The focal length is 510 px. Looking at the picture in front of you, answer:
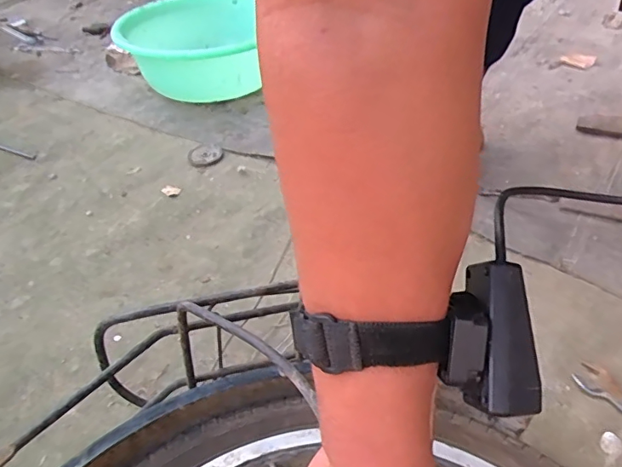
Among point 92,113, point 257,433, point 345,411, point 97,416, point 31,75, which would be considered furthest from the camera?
point 31,75

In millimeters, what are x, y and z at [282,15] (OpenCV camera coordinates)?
(-10, -78, 183)

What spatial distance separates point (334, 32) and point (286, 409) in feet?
1.04

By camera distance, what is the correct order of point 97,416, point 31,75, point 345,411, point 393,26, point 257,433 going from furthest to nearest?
point 31,75
point 97,416
point 257,433
point 345,411
point 393,26

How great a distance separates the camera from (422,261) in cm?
21.1

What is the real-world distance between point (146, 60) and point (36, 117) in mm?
229

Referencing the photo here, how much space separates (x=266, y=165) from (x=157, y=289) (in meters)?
0.28

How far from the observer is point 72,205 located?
0.76 meters

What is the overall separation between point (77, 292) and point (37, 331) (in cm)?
6.1

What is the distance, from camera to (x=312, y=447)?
1.314 feet

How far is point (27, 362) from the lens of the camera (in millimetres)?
554

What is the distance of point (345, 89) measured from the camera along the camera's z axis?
18.3 centimetres

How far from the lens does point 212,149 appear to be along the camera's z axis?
2.830ft

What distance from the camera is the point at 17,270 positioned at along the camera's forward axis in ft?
2.16

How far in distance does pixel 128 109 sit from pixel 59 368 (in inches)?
24.09

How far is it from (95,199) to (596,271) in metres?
0.70

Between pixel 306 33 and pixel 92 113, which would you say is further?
pixel 92 113

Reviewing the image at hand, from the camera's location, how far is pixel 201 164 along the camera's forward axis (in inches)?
32.69

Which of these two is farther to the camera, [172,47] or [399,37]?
[172,47]

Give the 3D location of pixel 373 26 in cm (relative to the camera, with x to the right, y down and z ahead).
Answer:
(2.2, -7.2, 17.7)

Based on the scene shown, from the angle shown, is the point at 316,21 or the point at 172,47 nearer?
the point at 316,21

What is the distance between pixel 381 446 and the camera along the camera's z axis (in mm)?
227

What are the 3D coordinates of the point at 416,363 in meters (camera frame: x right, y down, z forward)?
(0.046, 0.057, 0.225)
